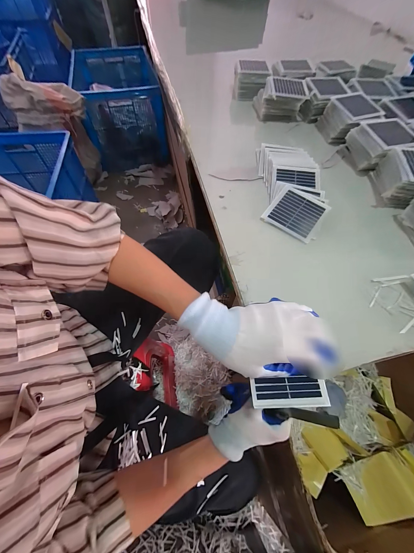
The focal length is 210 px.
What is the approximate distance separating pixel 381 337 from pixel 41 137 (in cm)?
149.1

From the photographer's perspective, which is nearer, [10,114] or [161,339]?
[161,339]

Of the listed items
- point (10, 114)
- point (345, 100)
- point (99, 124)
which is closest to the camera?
point (345, 100)

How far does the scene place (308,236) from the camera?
36.8cm

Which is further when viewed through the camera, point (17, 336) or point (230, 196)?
point (230, 196)

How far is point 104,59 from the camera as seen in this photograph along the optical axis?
170.9cm

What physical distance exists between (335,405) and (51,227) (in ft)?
2.709

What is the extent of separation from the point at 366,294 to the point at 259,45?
89.54 inches

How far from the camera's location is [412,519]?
19.07 inches

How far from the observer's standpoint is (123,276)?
10.28 inches

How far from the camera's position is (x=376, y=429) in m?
0.644

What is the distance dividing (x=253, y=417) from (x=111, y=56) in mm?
2578

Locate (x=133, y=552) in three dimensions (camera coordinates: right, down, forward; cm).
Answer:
(-24.7, 92.3, 67.0)

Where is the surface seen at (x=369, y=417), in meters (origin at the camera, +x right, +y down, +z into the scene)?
(0.516, 0.451, 0.655)

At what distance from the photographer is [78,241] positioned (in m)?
0.234

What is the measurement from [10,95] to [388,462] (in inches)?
83.77

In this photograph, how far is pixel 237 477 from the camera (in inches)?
14.77

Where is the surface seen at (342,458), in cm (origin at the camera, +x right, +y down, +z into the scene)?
(37.0, 49.8, 56.0)

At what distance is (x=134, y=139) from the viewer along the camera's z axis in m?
1.553

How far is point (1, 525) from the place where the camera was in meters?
0.145

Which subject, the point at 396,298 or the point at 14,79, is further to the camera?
the point at 14,79

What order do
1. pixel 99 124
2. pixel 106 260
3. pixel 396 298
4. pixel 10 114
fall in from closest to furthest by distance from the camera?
pixel 106 260 → pixel 396 298 → pixel 99 124 → pixel 10 114

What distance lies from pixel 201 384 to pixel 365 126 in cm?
92.8
